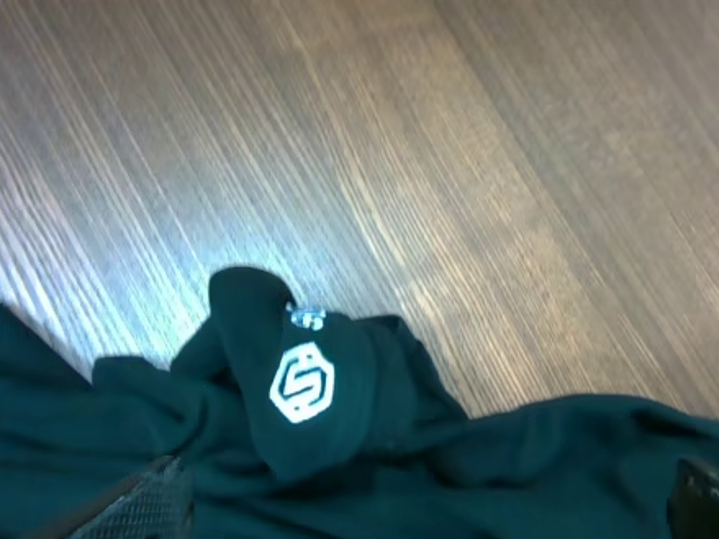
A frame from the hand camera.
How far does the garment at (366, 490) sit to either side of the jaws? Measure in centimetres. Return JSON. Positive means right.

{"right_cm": -2.8}

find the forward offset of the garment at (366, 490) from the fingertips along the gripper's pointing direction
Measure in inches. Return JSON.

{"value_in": 3.6}

